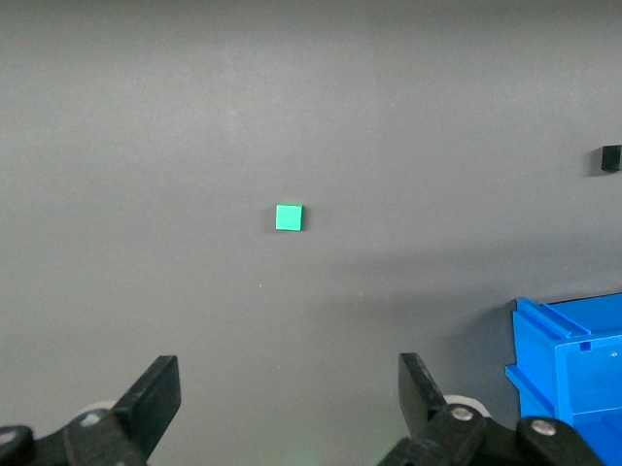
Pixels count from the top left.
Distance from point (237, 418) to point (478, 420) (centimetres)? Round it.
63 cm

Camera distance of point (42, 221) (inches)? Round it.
23 in

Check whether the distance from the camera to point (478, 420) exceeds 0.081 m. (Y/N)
Y

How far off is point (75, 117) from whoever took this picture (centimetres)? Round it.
56 cm

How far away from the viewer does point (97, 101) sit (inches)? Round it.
22 in

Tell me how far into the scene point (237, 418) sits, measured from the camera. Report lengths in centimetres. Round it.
65 cm

